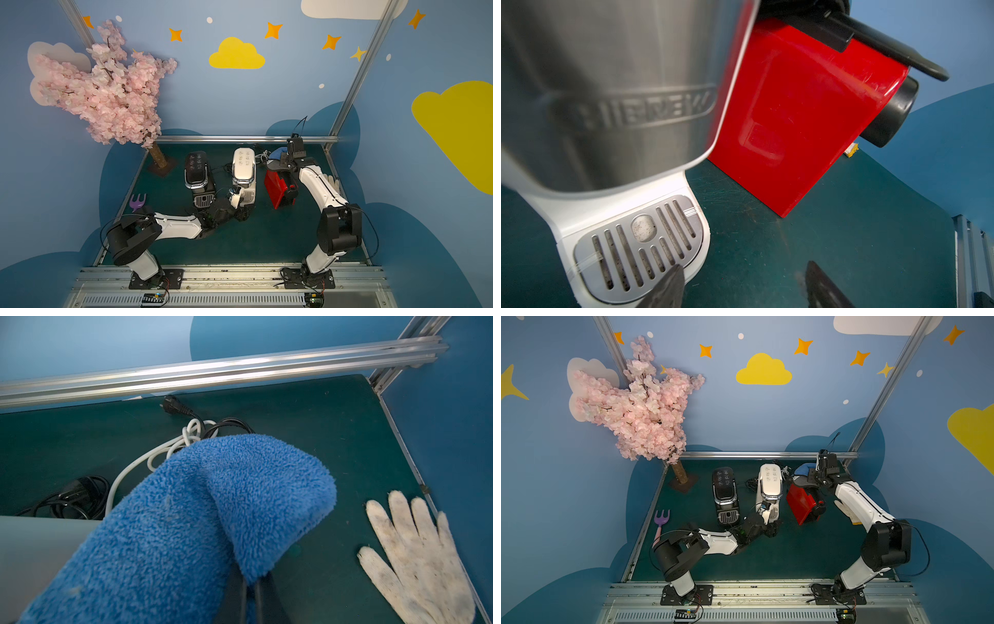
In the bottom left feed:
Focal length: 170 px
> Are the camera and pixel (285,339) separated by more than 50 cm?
No.
